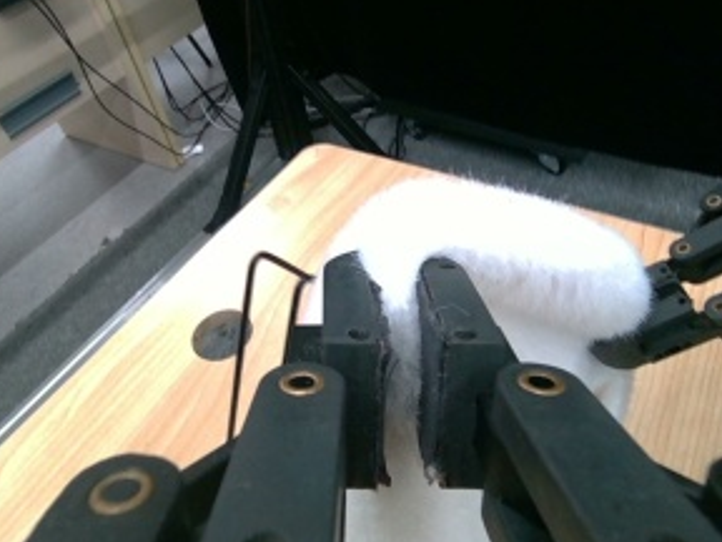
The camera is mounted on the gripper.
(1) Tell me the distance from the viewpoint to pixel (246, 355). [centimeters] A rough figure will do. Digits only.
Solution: 42
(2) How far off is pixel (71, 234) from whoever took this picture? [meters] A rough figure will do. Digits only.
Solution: 1.48
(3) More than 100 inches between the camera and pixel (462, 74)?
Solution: no
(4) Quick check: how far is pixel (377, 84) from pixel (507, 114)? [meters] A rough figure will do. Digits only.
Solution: 0.39
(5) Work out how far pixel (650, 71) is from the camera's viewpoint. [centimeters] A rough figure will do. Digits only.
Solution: 115
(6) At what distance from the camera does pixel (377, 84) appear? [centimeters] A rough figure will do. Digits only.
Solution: 157
